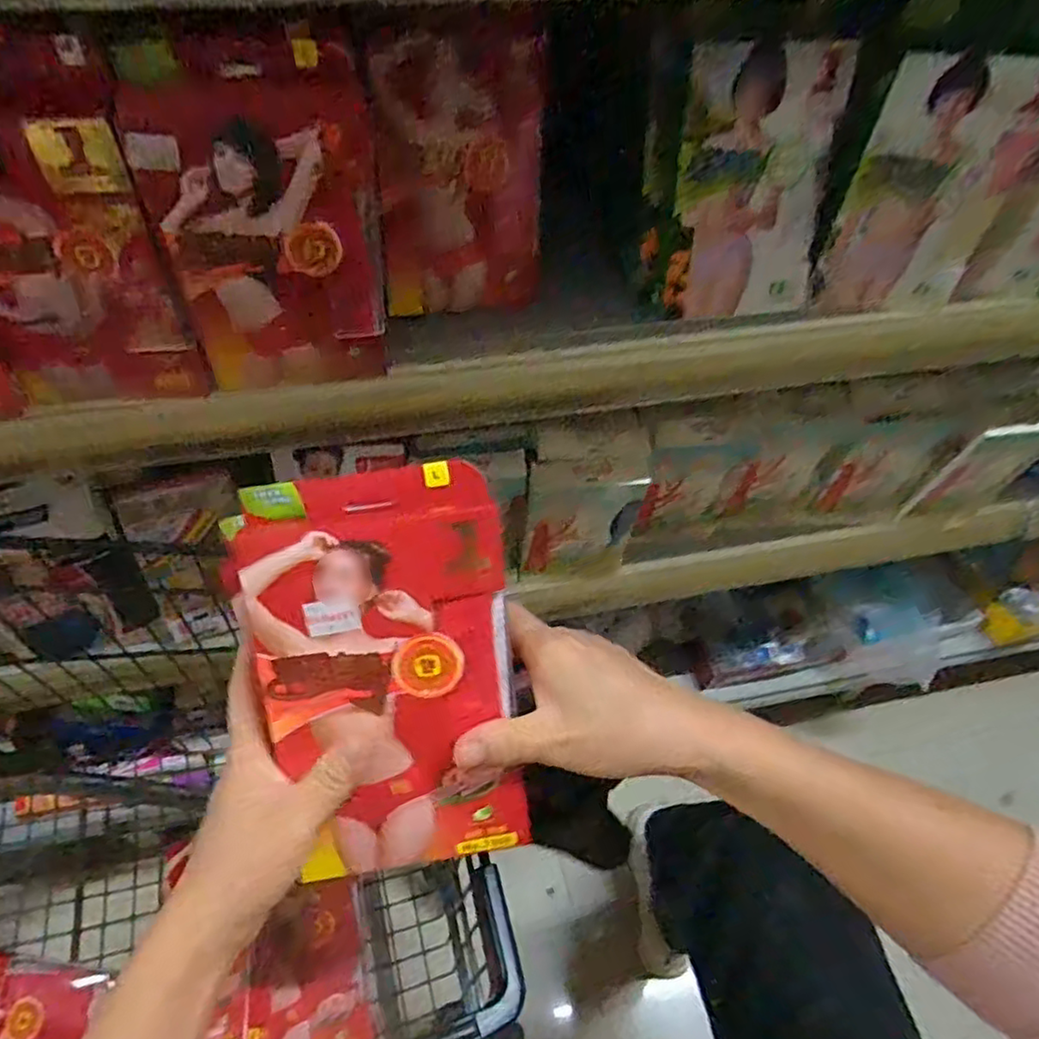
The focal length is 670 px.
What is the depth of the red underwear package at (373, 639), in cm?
31.5
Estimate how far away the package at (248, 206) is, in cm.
38.4
